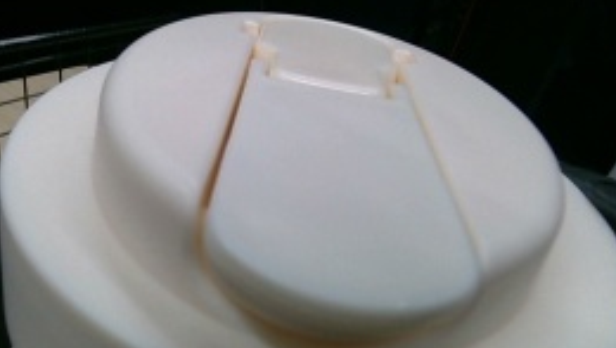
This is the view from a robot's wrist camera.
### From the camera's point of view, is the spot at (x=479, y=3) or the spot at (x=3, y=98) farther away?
spot at (x=479, y=3)

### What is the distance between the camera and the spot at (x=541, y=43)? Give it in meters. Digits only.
1.4

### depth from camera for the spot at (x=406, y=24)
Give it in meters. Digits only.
1.4

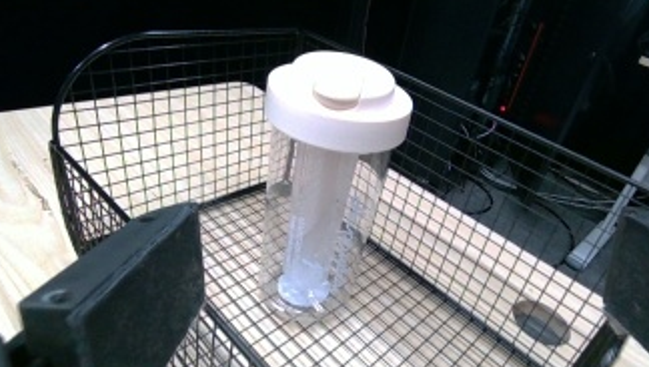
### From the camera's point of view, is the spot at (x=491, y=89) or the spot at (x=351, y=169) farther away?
spot at (x=491, y=89)

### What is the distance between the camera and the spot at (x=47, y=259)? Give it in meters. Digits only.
0.3

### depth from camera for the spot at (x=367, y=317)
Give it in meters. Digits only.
0.3

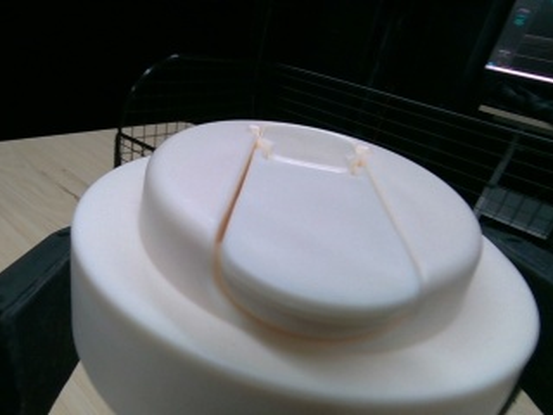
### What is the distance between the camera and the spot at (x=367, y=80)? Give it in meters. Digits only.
1.6

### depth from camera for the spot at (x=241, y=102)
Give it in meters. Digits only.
1.7

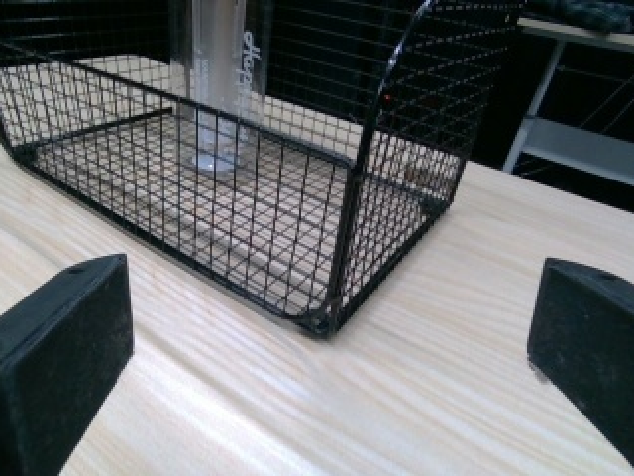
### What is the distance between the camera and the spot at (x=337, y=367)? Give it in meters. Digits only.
0.2

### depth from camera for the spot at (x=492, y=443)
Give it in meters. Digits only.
0.2

